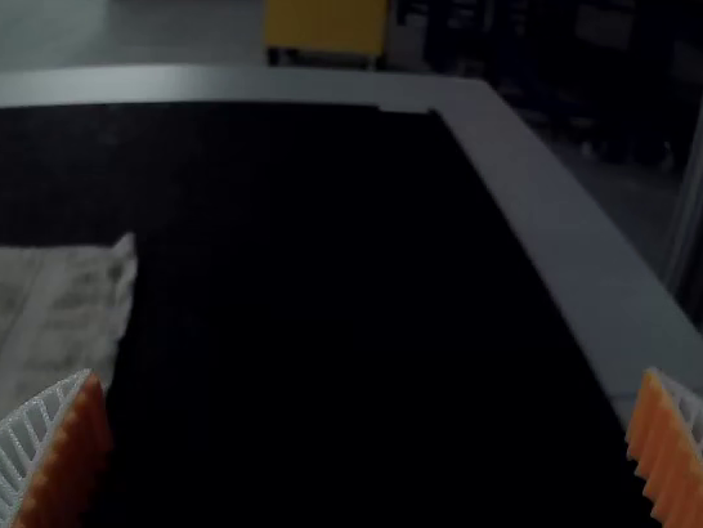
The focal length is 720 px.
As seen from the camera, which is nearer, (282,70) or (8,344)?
(8,344)

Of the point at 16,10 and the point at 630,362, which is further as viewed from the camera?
the point at 16,10

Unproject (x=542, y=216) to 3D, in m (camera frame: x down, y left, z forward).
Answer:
(-0.046, -0.184, 0.663)

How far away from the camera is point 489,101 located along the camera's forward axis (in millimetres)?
1016

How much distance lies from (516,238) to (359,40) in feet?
10.627

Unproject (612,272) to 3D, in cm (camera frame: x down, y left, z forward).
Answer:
(0.6, -22.4, 57.7)

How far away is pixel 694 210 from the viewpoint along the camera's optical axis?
0.953 meters

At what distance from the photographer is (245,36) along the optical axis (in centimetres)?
432.6

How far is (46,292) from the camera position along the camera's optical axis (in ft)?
1.512

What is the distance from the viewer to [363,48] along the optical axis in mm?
3644

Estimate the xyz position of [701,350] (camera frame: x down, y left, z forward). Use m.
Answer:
(0.065, -0.268, 0.481)

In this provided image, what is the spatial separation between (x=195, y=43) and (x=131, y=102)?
3469 millimetres

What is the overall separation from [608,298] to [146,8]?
17.442ft

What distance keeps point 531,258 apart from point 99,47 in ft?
13.067

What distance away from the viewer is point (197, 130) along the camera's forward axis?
778 millimetres

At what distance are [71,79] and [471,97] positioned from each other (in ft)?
2.041

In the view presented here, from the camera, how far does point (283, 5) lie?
3611mm

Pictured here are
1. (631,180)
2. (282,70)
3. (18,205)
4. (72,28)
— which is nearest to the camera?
(18,205)

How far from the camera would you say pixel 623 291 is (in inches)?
21.69

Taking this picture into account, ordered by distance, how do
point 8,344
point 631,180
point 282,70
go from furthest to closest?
point 631,180
point 282,70
point 8,344

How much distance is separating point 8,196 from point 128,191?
12.4cm

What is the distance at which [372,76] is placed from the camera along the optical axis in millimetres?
1074

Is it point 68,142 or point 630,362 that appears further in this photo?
point 68,142
